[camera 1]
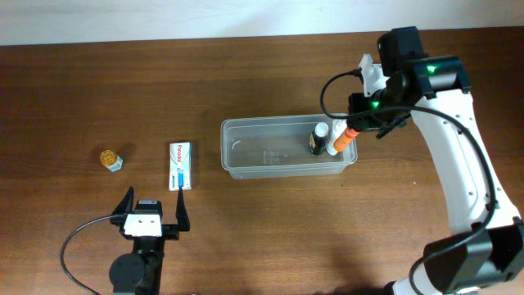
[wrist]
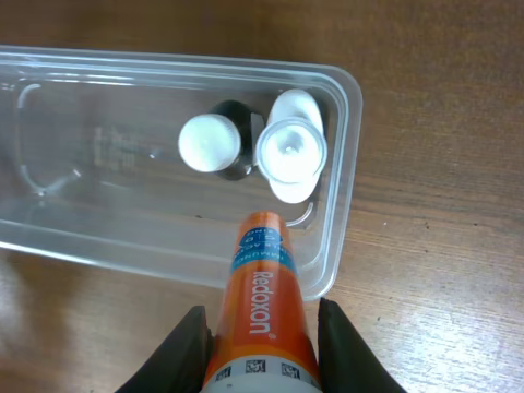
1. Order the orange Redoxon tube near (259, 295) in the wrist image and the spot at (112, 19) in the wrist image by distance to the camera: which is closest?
orange Redoxon tube near (259, 295) in the wrist image
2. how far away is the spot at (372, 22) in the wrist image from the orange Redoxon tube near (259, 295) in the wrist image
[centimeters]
24.5
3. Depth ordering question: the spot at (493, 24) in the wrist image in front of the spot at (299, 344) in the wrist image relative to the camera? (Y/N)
N
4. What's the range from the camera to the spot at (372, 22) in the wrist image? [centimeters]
26.4
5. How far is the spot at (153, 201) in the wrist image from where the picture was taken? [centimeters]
32.3
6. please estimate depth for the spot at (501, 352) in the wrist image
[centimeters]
29.8
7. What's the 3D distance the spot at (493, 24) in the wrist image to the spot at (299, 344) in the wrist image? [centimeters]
27.6
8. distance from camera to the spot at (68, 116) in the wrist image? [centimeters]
31.9
